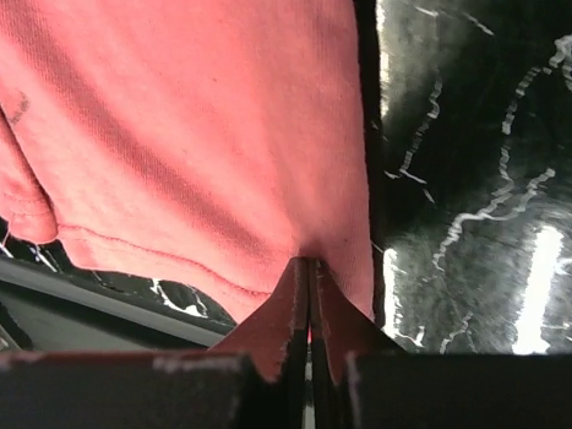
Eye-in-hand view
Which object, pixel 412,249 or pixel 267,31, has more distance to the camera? pixel 412,249
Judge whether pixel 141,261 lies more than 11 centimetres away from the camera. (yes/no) Yes.
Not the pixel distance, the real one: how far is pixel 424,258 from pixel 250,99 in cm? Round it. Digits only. 6
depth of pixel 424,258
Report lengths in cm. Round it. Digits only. 13
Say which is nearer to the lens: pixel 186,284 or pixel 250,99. pixel 250,99
